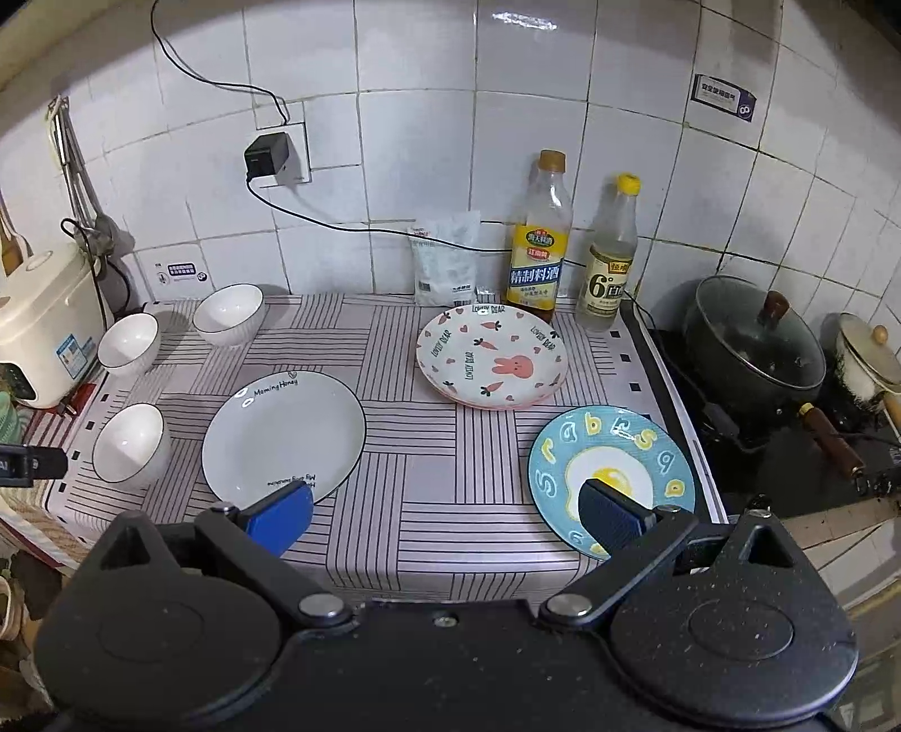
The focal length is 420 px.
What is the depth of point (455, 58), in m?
0.405
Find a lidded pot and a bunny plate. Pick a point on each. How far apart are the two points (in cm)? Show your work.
Lidded pot: pixel (755, 344), depth ≈ 51.3 cm
Bunny plate: pixel (492, 358), depth ≈ 56.4 cm
Difference across the image ≈ 41.2 cm
Depth difference = 56.4 - 51.3 = 5.1 cm
Distance = √(difference across the image² + depth difference²) = √(41.2² + 5.1²) = 41.5 cm
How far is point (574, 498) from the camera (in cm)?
42.3
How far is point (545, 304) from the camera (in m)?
0.595
